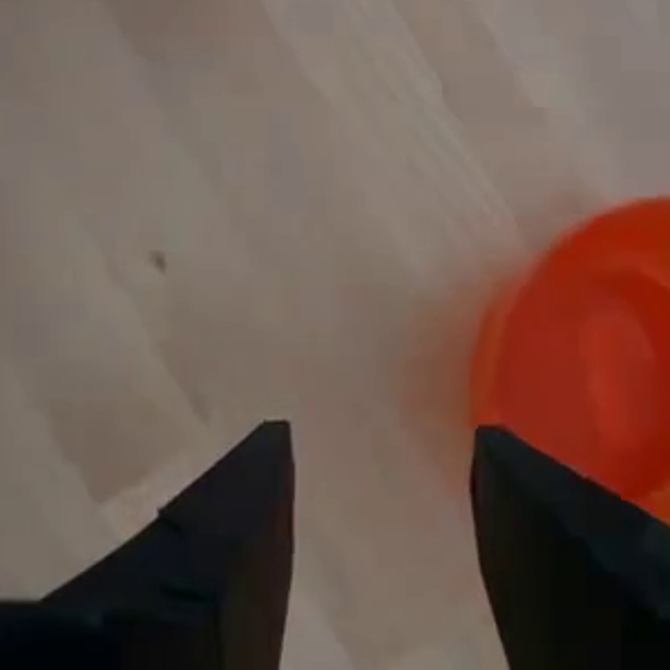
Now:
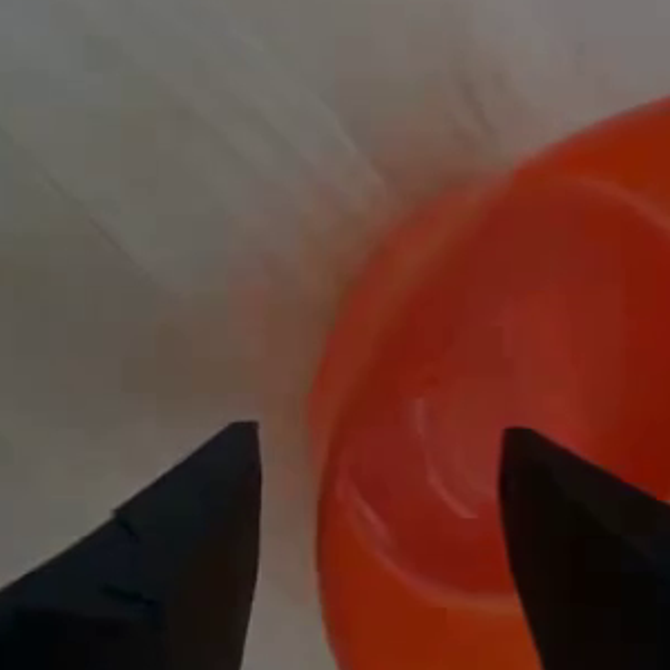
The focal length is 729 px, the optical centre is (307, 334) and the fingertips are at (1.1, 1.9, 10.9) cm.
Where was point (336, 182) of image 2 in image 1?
[497, 228]
